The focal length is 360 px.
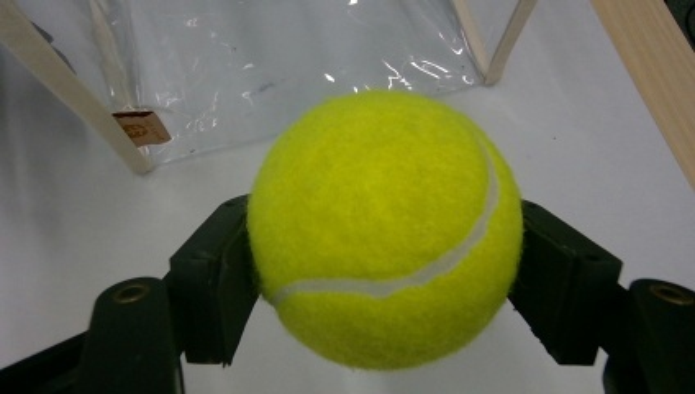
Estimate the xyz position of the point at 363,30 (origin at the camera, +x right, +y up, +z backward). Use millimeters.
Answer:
(12, 121, -259)

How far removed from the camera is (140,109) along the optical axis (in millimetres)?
227

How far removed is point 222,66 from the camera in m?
0.24

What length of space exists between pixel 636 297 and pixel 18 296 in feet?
0.87

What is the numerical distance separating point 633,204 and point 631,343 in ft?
0.79

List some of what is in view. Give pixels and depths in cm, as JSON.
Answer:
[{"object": "ball", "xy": [386, 230], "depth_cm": 6.4}]

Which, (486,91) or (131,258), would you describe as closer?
(131,258)

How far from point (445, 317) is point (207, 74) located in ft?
0.76

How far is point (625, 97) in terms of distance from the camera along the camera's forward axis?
268mm

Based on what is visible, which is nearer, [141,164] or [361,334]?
[361,334]

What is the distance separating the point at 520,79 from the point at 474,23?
0.05m

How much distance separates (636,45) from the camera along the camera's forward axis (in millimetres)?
308

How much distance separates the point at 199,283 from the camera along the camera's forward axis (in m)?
0.07

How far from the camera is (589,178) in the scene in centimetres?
24.8

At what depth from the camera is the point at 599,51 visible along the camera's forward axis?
0.28m

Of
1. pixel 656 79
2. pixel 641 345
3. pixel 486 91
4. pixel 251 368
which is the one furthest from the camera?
pixel 656 79

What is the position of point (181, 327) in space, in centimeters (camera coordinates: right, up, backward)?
(-3.2, -2.5, -6.9)

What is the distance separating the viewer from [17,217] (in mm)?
203
